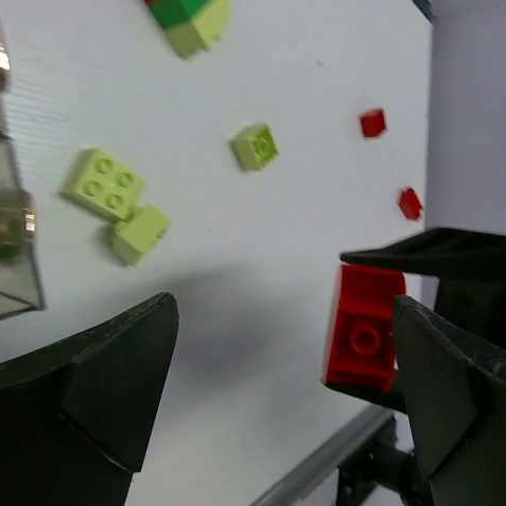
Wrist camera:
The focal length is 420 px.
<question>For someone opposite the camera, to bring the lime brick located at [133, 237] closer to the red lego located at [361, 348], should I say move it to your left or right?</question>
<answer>left</answer>
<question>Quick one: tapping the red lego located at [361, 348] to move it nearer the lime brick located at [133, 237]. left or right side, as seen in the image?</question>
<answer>right</answer>
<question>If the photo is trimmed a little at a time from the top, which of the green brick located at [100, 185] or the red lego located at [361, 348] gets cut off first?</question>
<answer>the green brick</answer>
